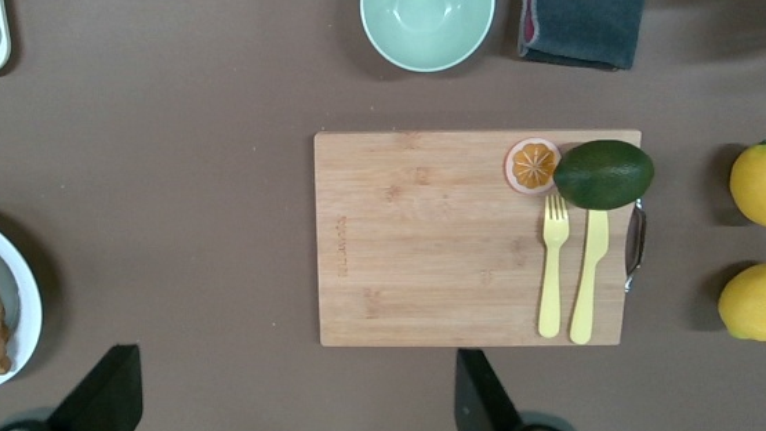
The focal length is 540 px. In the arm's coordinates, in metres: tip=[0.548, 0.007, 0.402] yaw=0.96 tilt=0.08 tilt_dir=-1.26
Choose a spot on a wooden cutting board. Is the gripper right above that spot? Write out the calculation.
Wooden cutting board: pixel (432, 247)
Going straight down, the gripper lands at: (343, 155)
Offset right in the picture ≈ 0.094 m
Offset up in the picture ≈ -0.100 m
Picture right, in the arm's axes = (cos(yaw), sin(yaw)) = (cos(0.96), sin(0.96)) = (0.574, 0.819)
Picture up, in the arm's axes = (-sin(yaw), cos(yaw)) = (-0.819, 0.574)
Move = offset right × picture right + offset up × picture up = 0.094 × (0.574, 0.819) + (-0.100) × (-0.819, 0.574) = (0.136, 0.020) m
New position = tip + move = (0.548, 0.007) + (0.136, 0.020) = (0.684, 0.027) m
Distance to move = √(0.136² + 0.020²) = 0.137 m
Lined up (within 0.02 m)? 0.137 ≥ 0.02, so no
